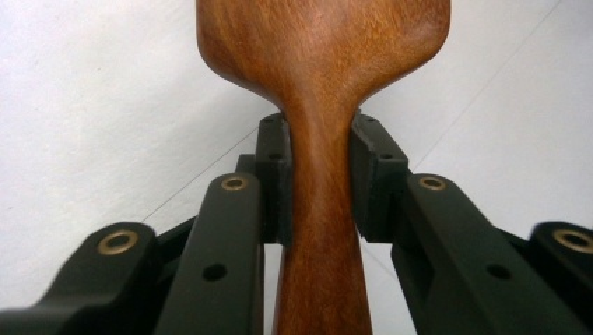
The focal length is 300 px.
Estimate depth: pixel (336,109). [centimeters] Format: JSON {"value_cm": 9}
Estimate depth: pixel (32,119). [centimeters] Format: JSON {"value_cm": 19}
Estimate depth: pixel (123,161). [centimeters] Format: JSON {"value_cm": 18}
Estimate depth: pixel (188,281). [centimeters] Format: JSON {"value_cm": 5}
